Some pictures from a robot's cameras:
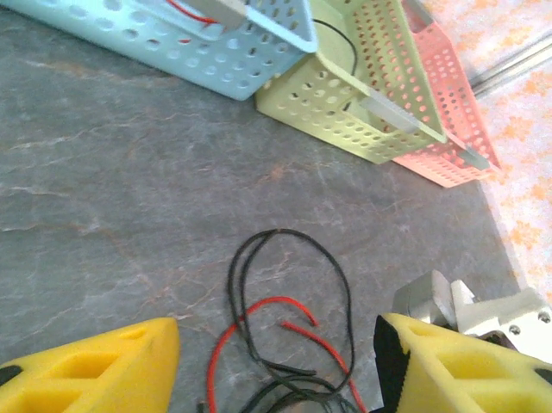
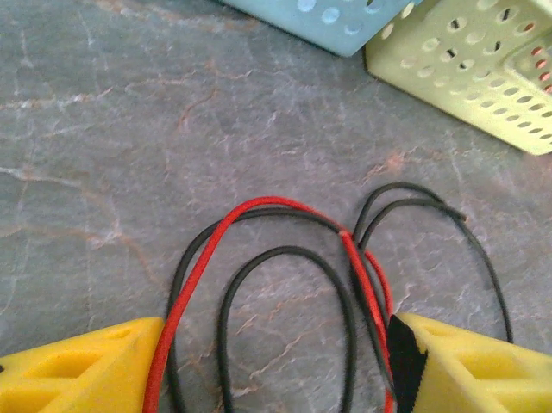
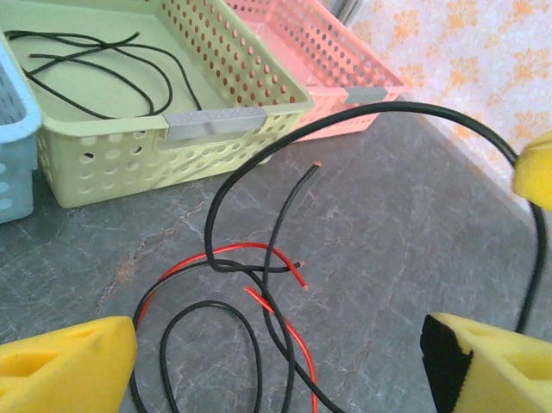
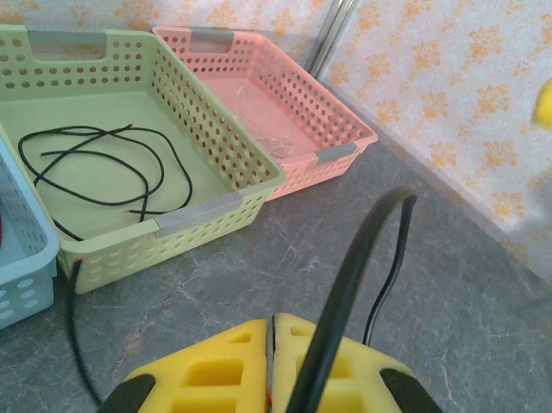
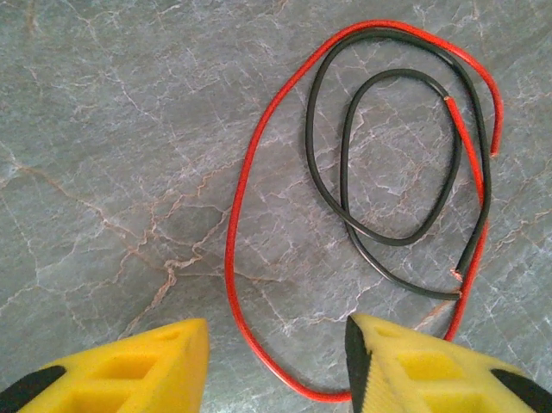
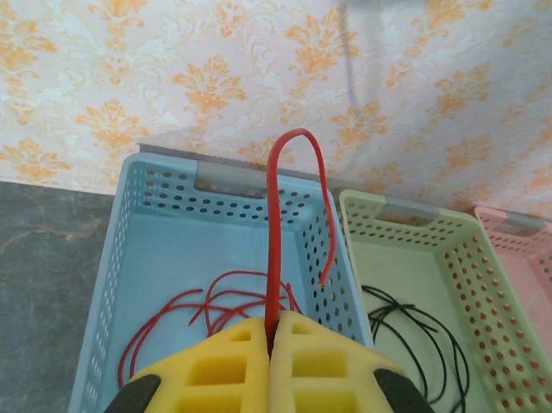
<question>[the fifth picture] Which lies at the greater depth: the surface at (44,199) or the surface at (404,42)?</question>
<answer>From the camera's viewpoint, the farther of the surface at (44,199) and the surface at (404,42) is the surface at (404,42).</answer>
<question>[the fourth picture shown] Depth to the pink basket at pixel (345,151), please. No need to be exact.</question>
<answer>Relative to the camera, the pink basket at pixel (345,151) sits at a depth of 17 inches.</answer>
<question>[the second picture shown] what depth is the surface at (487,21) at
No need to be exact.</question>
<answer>The surface at (487,21) is at a depth of 6 inches.</answer>
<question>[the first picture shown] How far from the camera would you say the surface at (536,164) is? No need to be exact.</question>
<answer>The surface at (536,164) appears at a camera distance of 26 inches.</answer>
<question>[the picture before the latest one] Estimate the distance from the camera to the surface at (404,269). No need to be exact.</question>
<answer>The range from the camera to the surface at (404,269) is 6 inches.</answer>
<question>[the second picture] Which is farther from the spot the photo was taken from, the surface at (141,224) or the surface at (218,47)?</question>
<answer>Between the surface at (141,224) and the surface at (218,47), the more distant from the lens is the surface at (218,47).</answer>
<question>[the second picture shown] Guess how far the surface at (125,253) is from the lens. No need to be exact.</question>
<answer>The z-distance from the camera to the surface at (125,253) is 5 inches.</answer>
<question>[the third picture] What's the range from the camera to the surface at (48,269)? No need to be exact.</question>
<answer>The image puts the surface at (48,269) at a depth of 8 inches.</answer>
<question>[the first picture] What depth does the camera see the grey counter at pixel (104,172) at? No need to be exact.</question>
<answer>Measured from the camera, the grey counter at pixel (104,172) is 8 inches away.</answer>
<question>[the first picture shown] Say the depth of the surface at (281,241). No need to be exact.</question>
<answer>The camera is separated from the surface at (281,241) by 11 inches.</answer>
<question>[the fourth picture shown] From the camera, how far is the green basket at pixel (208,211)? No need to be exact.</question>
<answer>The depth at the green basket at pixel (208,211) is 11 inches.</answer>
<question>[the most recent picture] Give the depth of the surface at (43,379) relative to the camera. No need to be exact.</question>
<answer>The surface at (43,379) lies at roughly 10 inches from the camera.</answer>
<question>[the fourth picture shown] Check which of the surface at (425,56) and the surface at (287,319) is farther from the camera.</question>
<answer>Of the pair the surface at (425,56) and the surface at (287,319), the one farther out is the surface at (425,56).</answer>
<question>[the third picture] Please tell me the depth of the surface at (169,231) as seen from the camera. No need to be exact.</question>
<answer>The camera sees the surface at (169,231) at a depth of 10 inches.</answer>
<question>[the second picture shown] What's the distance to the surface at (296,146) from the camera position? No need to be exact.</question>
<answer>The surface at (296,146) appears at a camera distance of 7 inches.</answer>
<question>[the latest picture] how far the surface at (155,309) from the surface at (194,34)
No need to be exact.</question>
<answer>From the surface at (155,309) to the surface at (194,34) it is 9 inches.</answer>
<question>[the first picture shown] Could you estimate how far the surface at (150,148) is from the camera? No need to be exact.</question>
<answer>The camera is separated from the surface at (150,148) by 9 inches.</answer>
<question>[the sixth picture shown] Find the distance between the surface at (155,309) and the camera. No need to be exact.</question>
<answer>The depth at the surface at (155,309) is 12 inches.</answer>
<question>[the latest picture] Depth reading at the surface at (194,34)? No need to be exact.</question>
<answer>The surface at (194,34) appears at a camera distance of 9 inches.</answer>
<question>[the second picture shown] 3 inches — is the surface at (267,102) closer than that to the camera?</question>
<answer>No</answer>
